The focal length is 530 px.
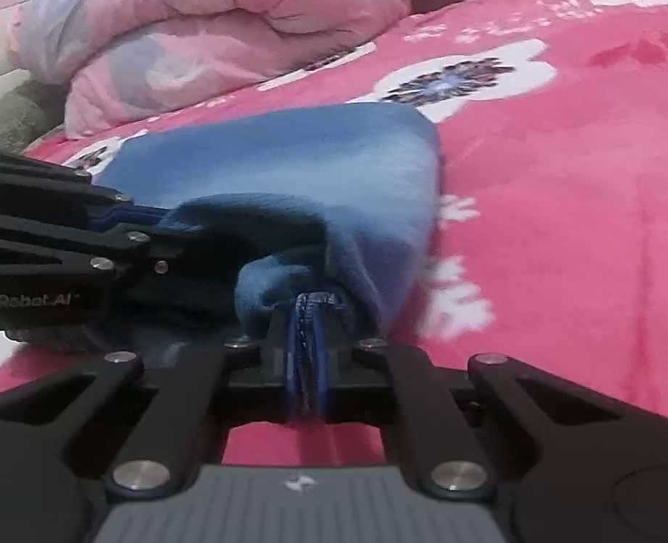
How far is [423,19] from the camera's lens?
98.2cm

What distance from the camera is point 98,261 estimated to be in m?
0.149

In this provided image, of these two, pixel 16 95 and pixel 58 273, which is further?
pixel 16 95

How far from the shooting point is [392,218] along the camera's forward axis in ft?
0.742

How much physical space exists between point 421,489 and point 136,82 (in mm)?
1027

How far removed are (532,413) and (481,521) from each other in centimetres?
2.5

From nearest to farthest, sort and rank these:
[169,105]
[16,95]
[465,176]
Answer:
1. [465,176]
2. [169,105]
3. [16,95]

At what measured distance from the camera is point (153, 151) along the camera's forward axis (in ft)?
1.152

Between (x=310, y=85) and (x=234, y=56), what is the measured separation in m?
0.232

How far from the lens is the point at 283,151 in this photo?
320 millimetres

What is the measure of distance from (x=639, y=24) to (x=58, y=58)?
108.1cm

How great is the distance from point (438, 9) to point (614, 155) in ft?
3.200

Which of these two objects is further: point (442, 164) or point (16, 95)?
point (16, 95)

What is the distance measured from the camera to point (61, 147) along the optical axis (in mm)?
1012

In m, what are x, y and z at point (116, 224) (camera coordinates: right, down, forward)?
(-0.080, -0.016, 0.188)

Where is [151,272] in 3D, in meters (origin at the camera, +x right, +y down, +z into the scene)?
(-0.061, 0.001, 0.176)

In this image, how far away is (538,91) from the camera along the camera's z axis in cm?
41.3

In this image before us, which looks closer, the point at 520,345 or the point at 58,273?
the point at 58,273

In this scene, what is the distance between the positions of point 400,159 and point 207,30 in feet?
2.468

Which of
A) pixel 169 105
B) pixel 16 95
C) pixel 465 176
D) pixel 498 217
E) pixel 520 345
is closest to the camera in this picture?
pixel 520 345

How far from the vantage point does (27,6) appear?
3.263ft

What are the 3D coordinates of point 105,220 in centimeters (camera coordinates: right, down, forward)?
(-8.8, -1.8, 19.6)

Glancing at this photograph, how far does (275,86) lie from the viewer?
81.0 centimetres
